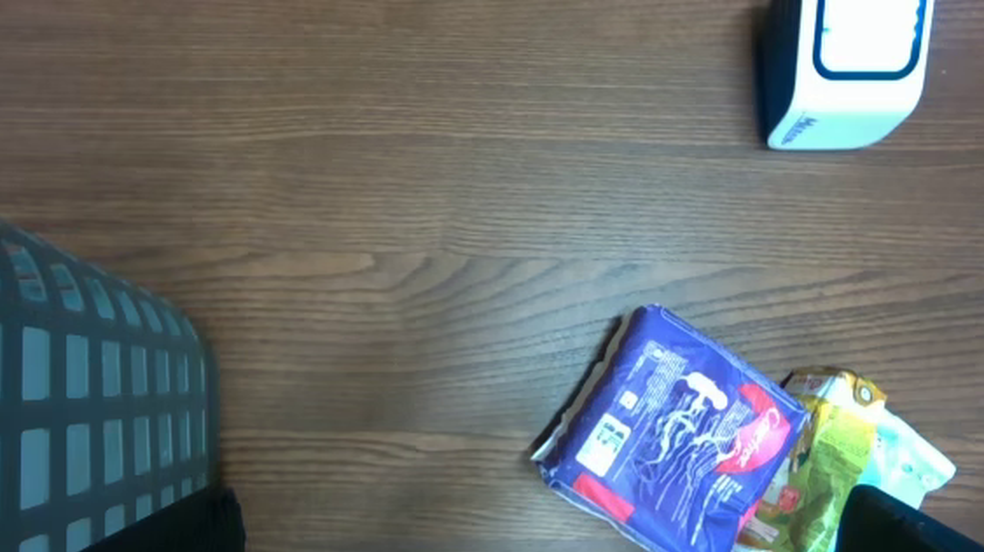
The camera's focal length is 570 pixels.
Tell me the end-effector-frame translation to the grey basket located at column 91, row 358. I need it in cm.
18.2 to the left, then 4.6 down, then 13.0 forward
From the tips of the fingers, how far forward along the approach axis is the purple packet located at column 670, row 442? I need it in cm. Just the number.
20.2
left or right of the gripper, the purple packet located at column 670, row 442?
right
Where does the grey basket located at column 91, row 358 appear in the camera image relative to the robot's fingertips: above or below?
Above
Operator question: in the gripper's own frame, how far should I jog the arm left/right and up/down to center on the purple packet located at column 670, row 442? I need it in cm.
8.3 to the right, then 14.6 down
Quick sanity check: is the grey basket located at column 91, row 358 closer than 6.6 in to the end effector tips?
Nope
